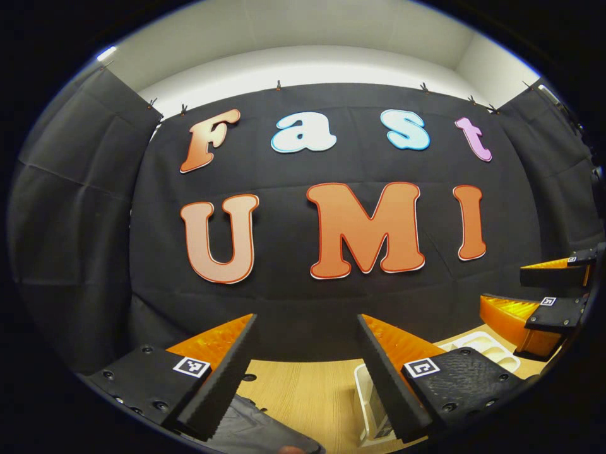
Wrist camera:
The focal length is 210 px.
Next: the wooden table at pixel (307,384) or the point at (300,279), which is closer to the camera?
wooden table at pixel (307,384)
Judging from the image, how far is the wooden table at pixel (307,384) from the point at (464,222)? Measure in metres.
0.636
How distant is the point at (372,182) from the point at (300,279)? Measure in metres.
0.340
